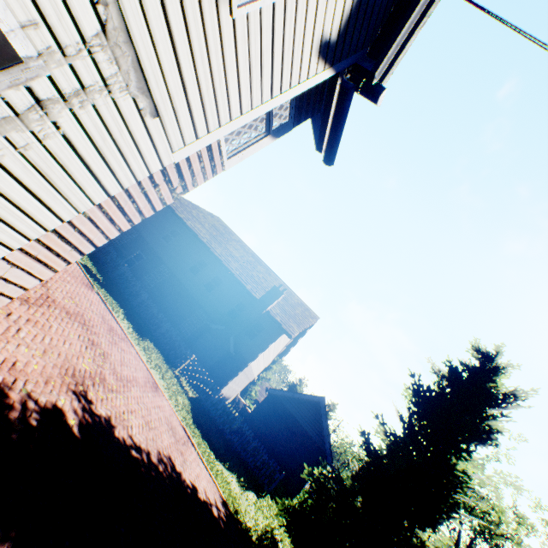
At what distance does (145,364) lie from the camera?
12.0 meters

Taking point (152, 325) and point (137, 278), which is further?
point (137, 278)

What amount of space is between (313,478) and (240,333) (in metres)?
9.99

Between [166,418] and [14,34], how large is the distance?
11041 millimetres

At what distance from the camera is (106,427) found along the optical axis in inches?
245

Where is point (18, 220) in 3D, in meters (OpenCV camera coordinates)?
(-2.31, -0.48, 2.47)

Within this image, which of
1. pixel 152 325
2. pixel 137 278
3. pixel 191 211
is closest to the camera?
pixel 152 325

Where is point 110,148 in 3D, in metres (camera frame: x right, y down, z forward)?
(-1.55, -1.19, 2.59)

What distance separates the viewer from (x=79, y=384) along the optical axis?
6.37 meters

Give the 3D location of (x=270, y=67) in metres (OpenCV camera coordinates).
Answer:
(-0.05, -2.42, 3.20)

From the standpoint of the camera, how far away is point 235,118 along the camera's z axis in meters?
3.38

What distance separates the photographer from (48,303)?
25.2 ft

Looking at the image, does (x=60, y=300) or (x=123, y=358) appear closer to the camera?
(x=60, y=300)

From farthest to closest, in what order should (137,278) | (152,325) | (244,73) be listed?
(137,278), (152,325), (244,73)

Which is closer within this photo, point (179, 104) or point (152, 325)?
point (179, 104)

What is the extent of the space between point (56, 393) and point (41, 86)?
18.8ft

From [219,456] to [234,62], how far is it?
1515cm

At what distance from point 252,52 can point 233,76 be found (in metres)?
0.31

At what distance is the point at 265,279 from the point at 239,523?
1712 centimetres

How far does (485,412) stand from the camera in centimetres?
1216

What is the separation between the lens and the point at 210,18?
2.41m

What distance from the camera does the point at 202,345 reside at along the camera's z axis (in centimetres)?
1912

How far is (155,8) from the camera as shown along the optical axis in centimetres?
211
